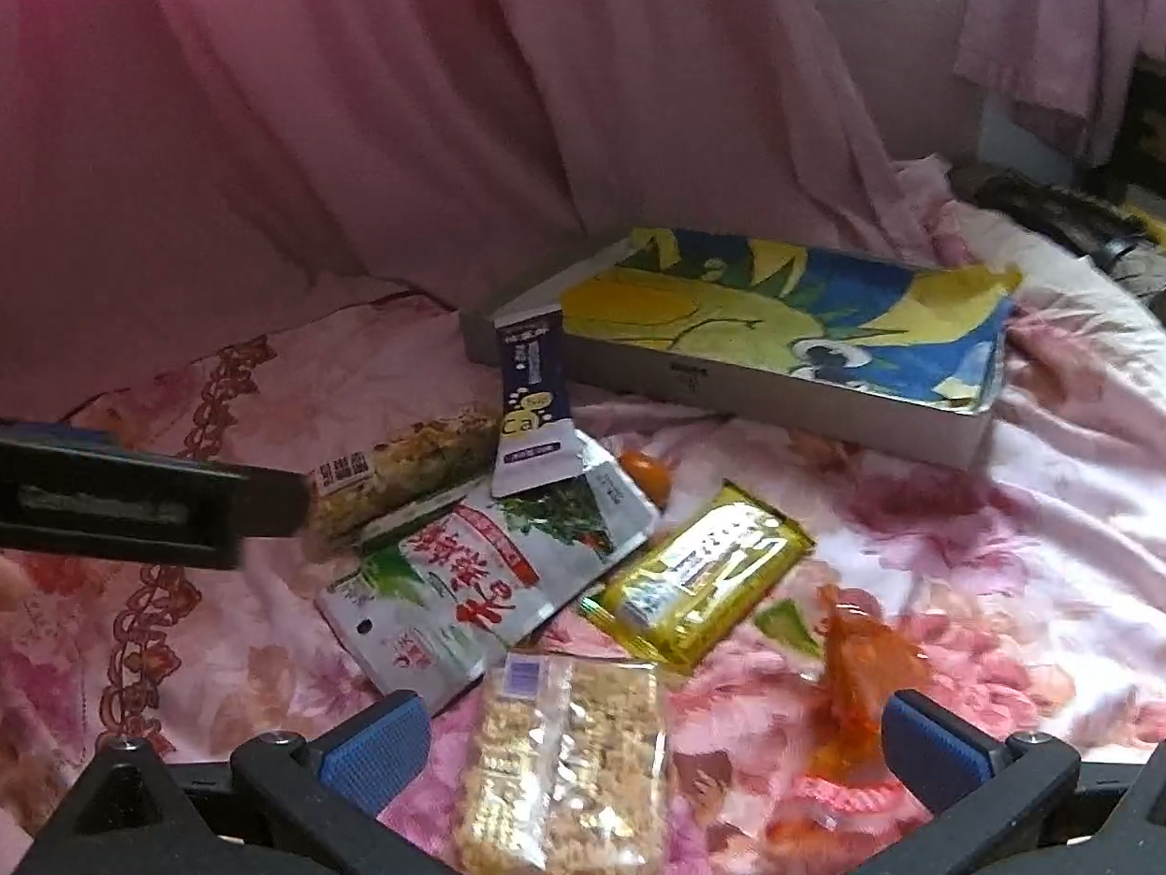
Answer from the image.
Between the claim that the yellow bar at (705,572) is further left than the green-and-white pouch at (480,581) and the claim that the green-and-white pouch at (480,581) is further left than the yellow bar at (705,572), which is mistaken, the second claim or the first claim?
The first claim.

Reading this image like a line of Arabic text, which would you reach first, the green-and-white pouch at (480,581) or the yellow bar at (705,572)?
The yellow bar.

From the viewpoint of someone looking back toward the camera, is the orange wrapper at (859,689) on their right or left?
Left.

